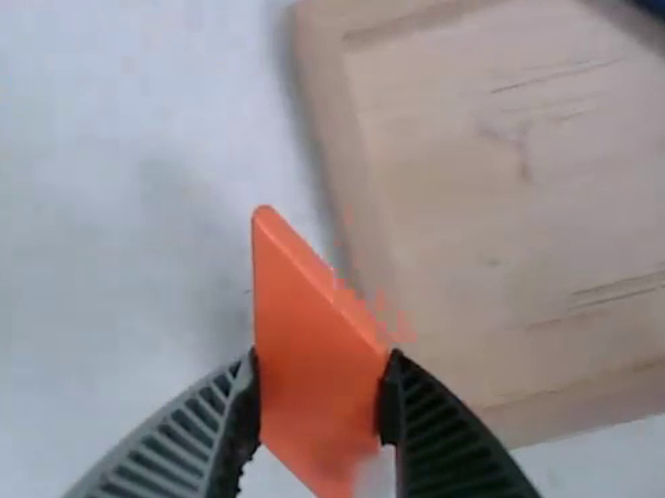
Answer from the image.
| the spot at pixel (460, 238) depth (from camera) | 14 cm. |
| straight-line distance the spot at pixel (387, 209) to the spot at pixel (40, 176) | 8 cm. |
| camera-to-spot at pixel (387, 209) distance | 14 cm. |
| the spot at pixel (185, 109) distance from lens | 13 cm. |
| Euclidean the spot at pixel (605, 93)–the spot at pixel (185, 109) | 9 cm. |
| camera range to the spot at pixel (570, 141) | 13 cm. |
